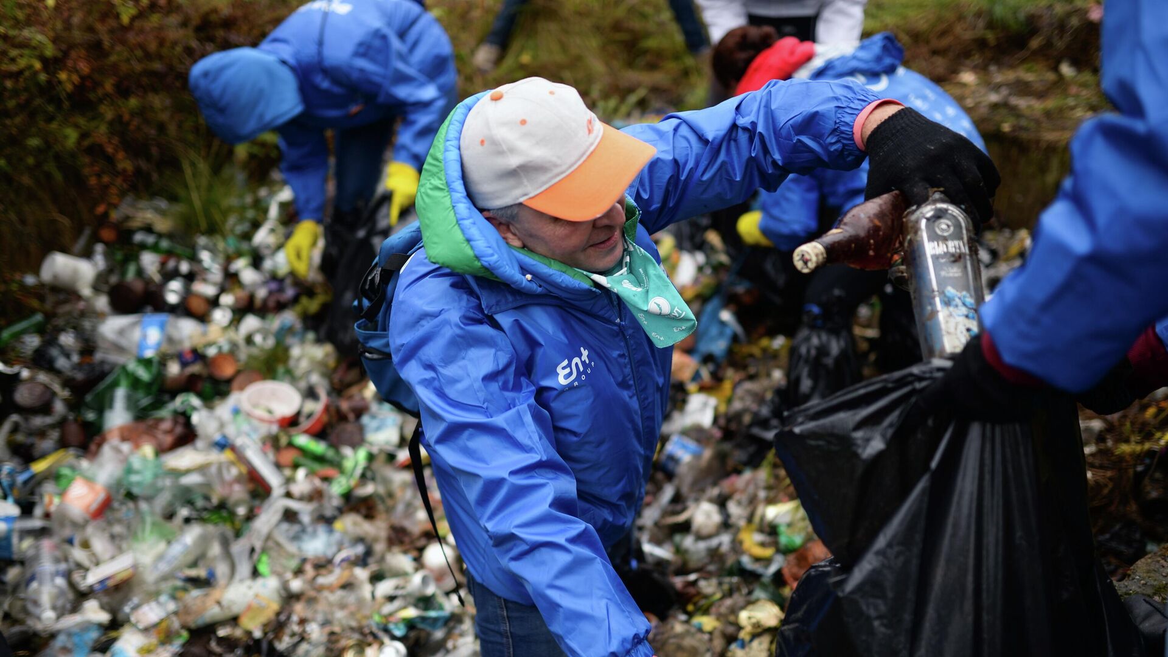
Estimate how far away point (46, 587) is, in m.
3.289
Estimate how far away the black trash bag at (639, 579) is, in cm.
301.6
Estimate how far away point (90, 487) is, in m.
3.668
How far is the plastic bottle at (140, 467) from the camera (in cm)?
374.4
